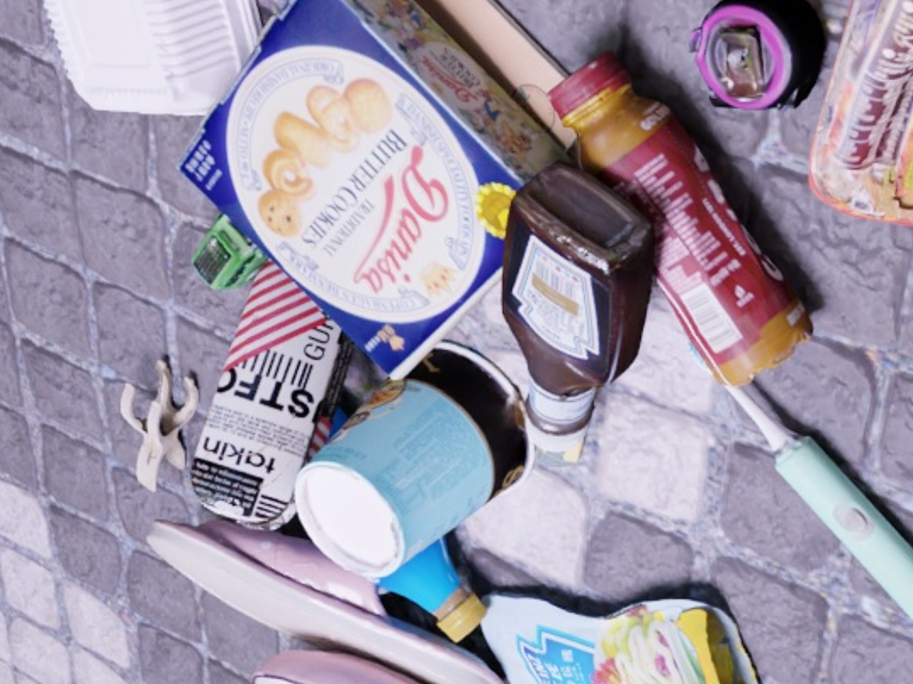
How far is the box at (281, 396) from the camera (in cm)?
94.5
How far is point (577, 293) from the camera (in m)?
0.791
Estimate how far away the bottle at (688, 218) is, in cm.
77.9
